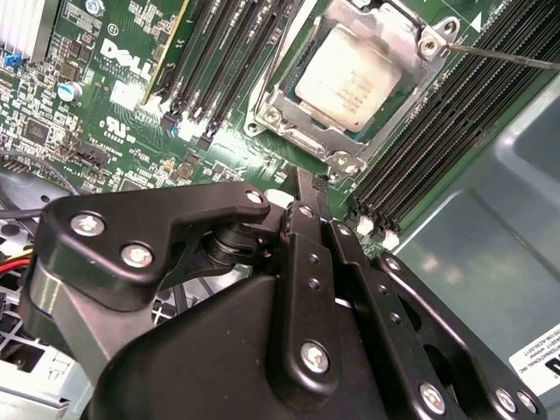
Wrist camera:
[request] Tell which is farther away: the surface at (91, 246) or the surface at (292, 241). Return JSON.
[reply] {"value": "surface at (292, 241)"}
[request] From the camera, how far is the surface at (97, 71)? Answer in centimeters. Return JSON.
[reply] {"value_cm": 17.7}
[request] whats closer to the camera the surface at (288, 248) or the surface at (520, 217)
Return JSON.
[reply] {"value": "surface at (288, 248)"}
